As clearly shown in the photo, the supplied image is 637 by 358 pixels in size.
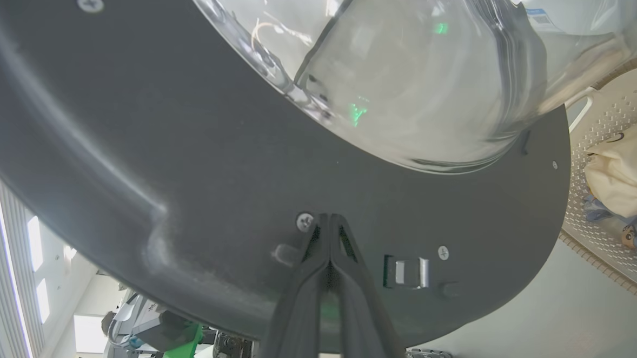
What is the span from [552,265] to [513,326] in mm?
121

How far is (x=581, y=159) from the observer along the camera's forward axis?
0.354m

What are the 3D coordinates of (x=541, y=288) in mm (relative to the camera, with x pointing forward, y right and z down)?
(422, 357, 177)

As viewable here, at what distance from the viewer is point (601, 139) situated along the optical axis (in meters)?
0.335

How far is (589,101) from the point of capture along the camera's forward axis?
0.326 m

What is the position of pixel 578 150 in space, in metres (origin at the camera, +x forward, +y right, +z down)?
(0.357, 0.356, -0.039)

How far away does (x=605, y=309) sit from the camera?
1.128 feet

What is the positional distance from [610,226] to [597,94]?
16.7 cm

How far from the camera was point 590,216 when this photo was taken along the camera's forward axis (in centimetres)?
33.6

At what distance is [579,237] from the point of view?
0.969ft

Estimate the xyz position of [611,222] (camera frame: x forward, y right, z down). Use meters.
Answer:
(0.326, 0.374, 0.056)

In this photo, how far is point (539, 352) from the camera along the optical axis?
0.401m

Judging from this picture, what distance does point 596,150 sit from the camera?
332mm

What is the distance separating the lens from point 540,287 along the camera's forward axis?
1.390 ft
